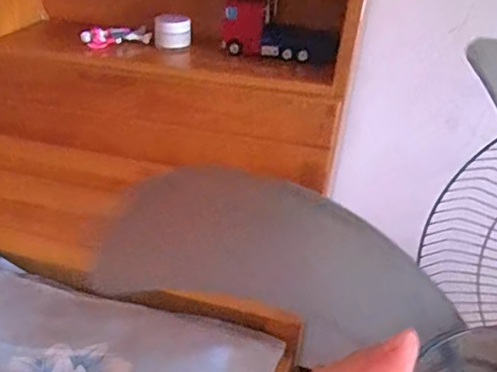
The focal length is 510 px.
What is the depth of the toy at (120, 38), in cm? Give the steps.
Opposite edges: (79, 38), (152, 38)
Actual size ≈ 11.2 cm
Size in the image = 152 - 79 = 73 px
Depth = focal length × actual size / size in the image = 510 × 11.2 / 73 = 78.2 cm
